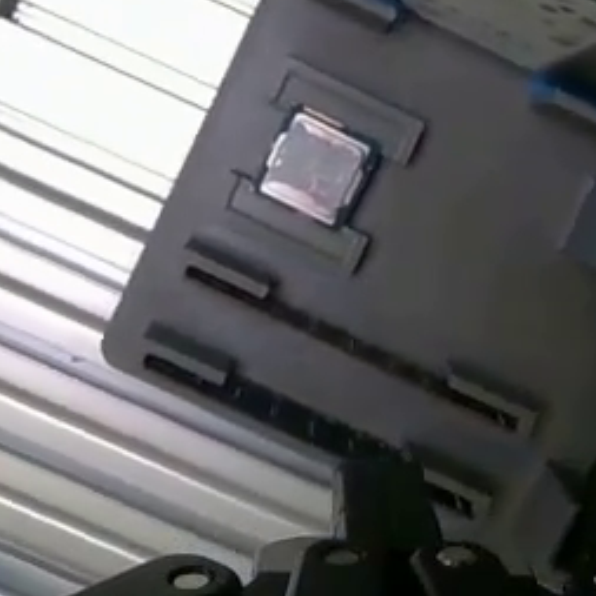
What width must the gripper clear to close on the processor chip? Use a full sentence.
A gripper closing on the processor chip needs an opening of about 34 millimeters.
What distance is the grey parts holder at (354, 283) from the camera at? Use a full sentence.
The grey parts holder at (354, 283) lies at roughly 356 millimeters from the camera.
